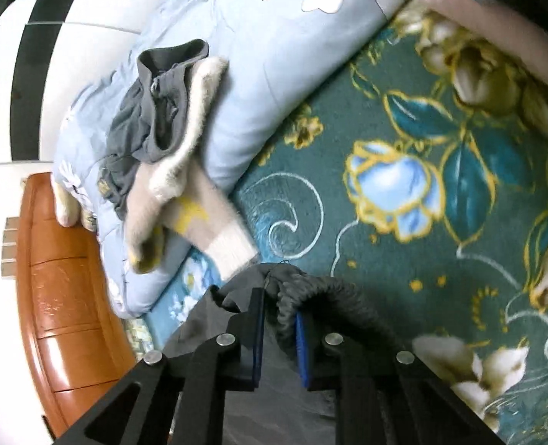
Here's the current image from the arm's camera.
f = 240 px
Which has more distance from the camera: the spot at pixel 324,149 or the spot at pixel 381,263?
Out of the spot at pixel 381,263 and the spot at pixel 324,149, the one further from the camera is the spot at pixel 324,149.

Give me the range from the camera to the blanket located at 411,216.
Looking through the camera, the blanket located at 411,216 is about 5.6 inches away.

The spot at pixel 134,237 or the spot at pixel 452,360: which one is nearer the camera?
Between the spot at pixel 134,237 and the spot at pixel 452,360, the one more in the foreground is the spot at pixel 452,360.

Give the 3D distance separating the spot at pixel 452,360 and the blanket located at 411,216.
The 3D distance between the spot at pixel 452,360 and the blanket located at 411,216 comes to 4.5 inches.

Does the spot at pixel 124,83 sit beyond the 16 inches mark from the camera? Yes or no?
yes

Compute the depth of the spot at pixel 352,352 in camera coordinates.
The scene depth at the spot at pixel 352,352 is 2.6 inches.

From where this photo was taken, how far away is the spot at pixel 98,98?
The z-distance from the camera to the spot at pixel 98,98 is 26.6 inches.

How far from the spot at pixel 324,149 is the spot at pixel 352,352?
The distance separating the spot at pixel 352,352 and the spot at pixel 324,149 is roughly 6.4 inches.

